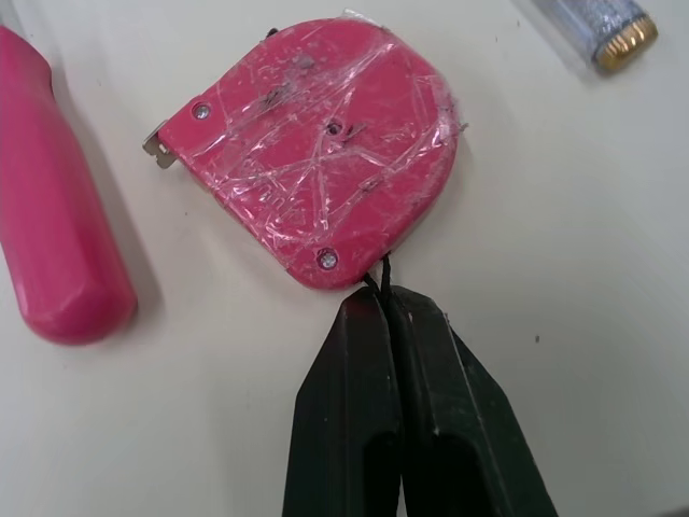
I'd like the distance from the camera to the tape measure at (318, 150).
1. 18 cm 2. 33 cm 3. 5 cm 4. 9 cm
Answer: 4
i need the depth for the point at (142, 303)
1. 6 cm 2. 3 cm 3. 20 cm 4. 11 cm
Answer: 4
Depth of the point at (392, 290) from the viewer?
1. 2 cm 2. 1 cm 3. 10 cm 4. 4 cm
Answer: 3
How far back from the lens is the point at (373, 343)?
1. 11 cm 2. 7 cm
Answer: 2
Tell me how far into the scene the point at (152, 302) sits, measured from the camera.
1. 3 cm 2. 6 cm 3. 2 cm 4. 11 cm
Answer: 4
Give the 3D distance separating the tape measure at (318, 150) and the point at (233, 402).
1. 3 cm 2. 11 cm 3. 6 cm 4. 2 cm
Answer: 3
